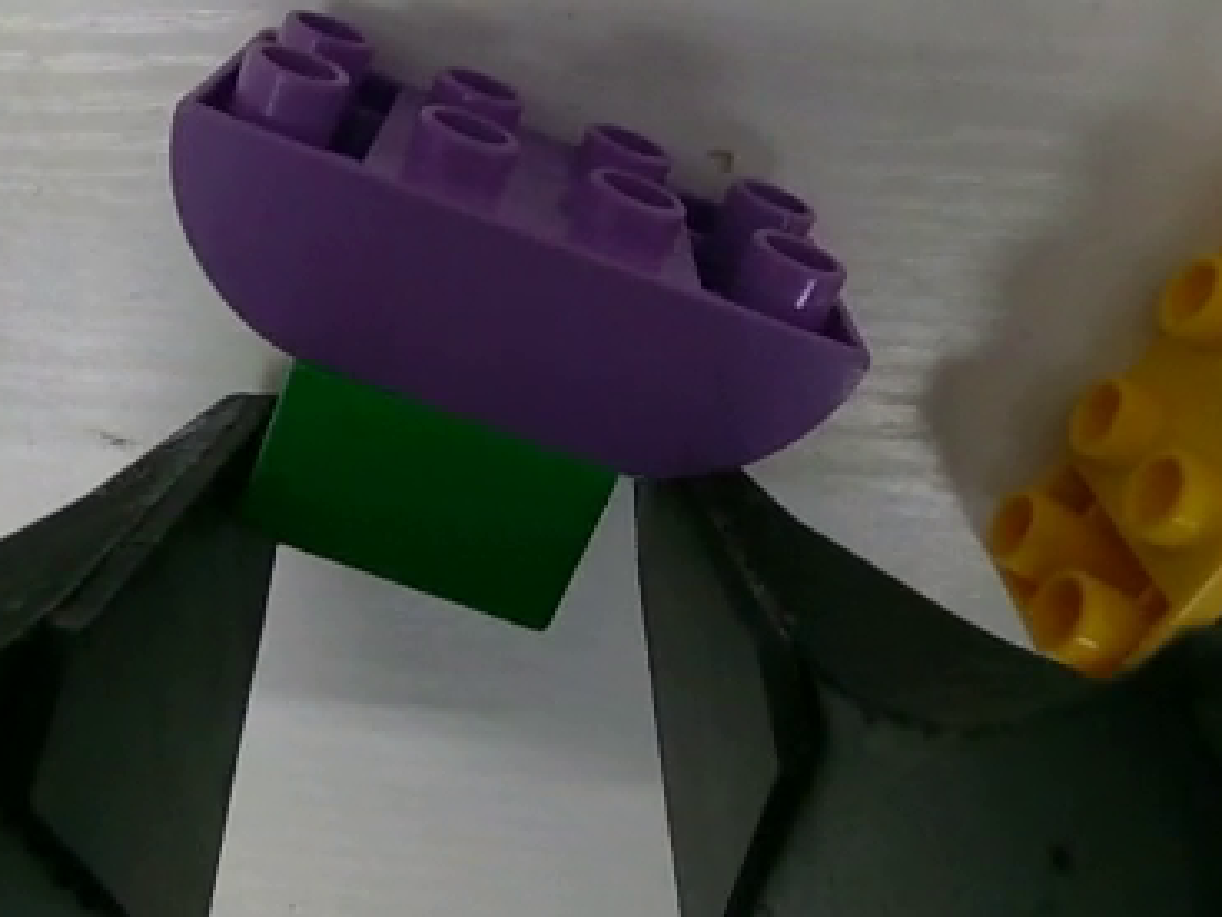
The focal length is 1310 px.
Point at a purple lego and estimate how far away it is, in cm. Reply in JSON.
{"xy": [476, 264], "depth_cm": 11.1}
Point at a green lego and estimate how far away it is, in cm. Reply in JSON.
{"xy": [373, 480], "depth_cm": 12.2}
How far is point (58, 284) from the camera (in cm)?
14.9
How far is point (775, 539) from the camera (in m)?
0.102
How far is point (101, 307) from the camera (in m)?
0.150
